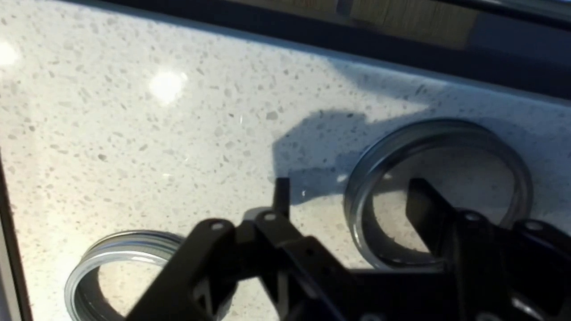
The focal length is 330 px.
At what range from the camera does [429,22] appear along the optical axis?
18.7cm

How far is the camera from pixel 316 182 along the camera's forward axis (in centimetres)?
16.9

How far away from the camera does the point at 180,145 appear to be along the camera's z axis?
16.1 cm

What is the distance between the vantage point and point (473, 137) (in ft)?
0.497

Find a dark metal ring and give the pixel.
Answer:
[358,210]

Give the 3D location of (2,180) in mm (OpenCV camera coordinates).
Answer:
(-148, 10, 170)

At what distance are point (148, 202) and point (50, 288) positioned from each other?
0.314 feet

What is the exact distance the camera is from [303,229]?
18.1 centimetres

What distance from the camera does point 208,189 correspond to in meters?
0.171

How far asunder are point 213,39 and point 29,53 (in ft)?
0.267

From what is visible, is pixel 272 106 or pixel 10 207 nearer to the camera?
pixel 272 106

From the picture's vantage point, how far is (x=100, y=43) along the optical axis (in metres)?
0.141

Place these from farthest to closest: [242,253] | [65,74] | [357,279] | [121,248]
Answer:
[121,248], [65,74], [242,253], [357,279]

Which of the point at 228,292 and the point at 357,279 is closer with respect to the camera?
the point at 357,279

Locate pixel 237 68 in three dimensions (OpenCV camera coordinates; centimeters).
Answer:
(-2.2, -4.1, 14.5)

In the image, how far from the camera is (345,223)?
179 millimetres

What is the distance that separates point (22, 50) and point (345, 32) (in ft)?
0.483

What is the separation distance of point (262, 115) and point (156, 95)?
49 millimetres
